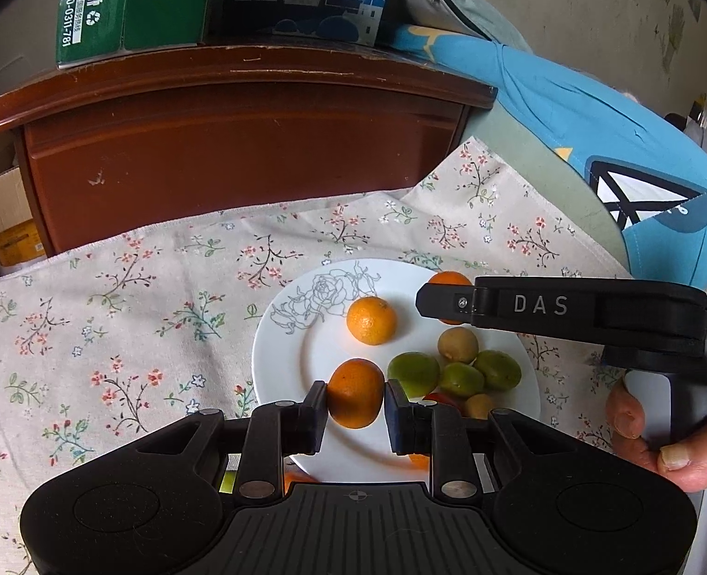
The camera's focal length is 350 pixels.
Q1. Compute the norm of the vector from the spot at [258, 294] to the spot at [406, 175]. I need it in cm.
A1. They're about 22.2 centimeters apart.

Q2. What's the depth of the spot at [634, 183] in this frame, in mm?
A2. 215 millimeters or so.

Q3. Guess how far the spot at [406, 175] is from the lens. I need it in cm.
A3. The depth is 37.4 centimeters.

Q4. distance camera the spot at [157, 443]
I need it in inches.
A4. It's roughly 2.9 inches from the lens.

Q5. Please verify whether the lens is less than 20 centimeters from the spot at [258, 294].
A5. No

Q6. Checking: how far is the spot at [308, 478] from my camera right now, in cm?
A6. About 14.9 centimeters from the camera.

